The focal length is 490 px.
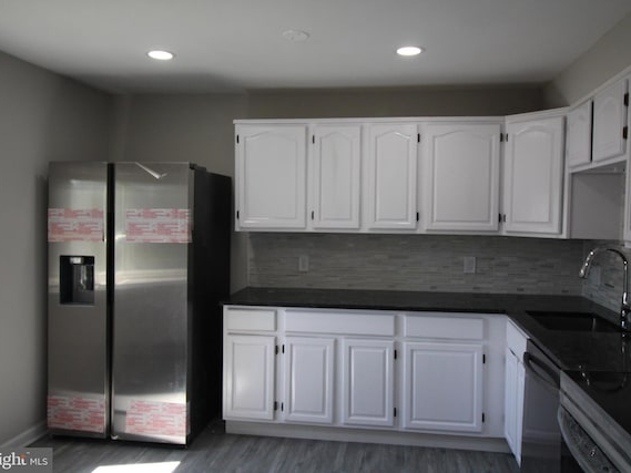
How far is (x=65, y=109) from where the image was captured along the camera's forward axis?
340 centimetres

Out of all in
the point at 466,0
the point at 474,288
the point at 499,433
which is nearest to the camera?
the point at 466,0

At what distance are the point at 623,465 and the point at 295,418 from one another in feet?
7.17

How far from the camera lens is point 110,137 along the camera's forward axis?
3.90m

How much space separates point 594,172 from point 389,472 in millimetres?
2048

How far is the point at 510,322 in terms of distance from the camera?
2763 millimetres

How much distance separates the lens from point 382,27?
7.78 feet

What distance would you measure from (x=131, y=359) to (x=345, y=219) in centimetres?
162

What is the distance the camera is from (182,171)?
2.95 m

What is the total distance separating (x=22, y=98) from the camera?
3010 millimetres

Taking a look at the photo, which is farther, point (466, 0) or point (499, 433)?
point (499, 433)

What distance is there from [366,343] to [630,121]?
1.83 meters

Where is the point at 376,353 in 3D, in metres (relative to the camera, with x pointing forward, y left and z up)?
(3.00, -0.38, -0.73)

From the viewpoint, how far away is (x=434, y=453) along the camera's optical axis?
9.72ft

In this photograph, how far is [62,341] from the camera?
10.2 ft

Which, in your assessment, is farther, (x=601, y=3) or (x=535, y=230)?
(x=535, y=230)

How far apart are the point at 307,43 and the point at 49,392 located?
2650mm

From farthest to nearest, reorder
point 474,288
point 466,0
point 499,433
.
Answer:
point 474,288 > point 499,433 > point 466,0

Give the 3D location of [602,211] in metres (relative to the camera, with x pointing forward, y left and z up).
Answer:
(2.74, -1.64, 0.15)

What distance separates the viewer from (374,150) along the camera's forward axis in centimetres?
326

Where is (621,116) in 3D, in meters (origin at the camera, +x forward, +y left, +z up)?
(2.03, -1.30, 0.51)

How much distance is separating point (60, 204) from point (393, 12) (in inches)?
89.6

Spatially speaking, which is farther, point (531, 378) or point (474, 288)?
point (474, 288)
